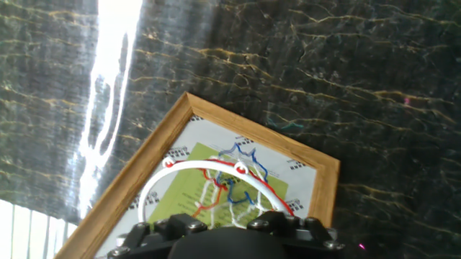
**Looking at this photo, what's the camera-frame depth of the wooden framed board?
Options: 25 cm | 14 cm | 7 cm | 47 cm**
47 cm

